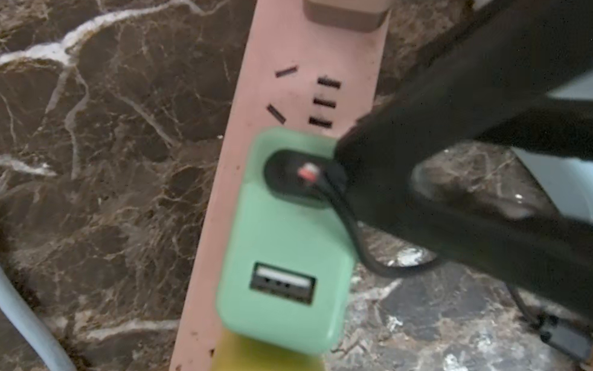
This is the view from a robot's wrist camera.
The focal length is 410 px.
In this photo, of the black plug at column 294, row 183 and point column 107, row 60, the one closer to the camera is the black plug at column 294, row 183.
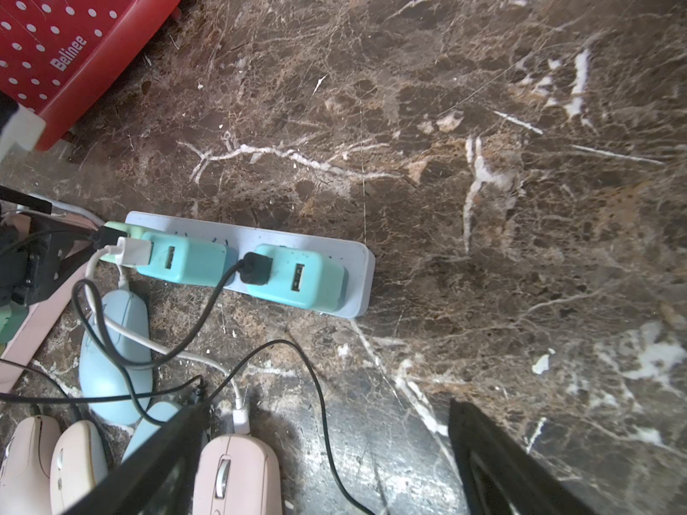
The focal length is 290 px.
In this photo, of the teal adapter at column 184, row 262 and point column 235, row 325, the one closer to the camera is the teal adapter at column 184, row 262.
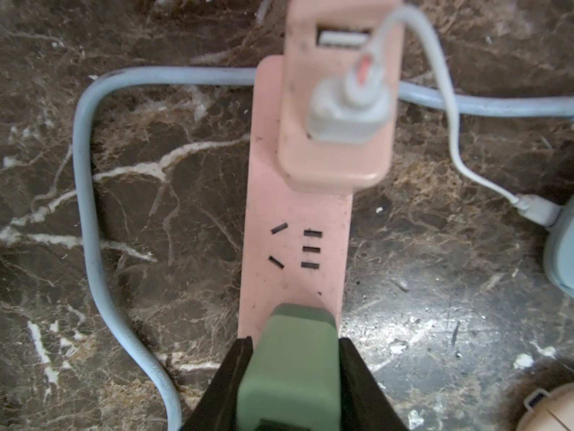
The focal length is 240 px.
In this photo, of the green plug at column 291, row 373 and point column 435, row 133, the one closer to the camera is the green plug at column 291, row 373.
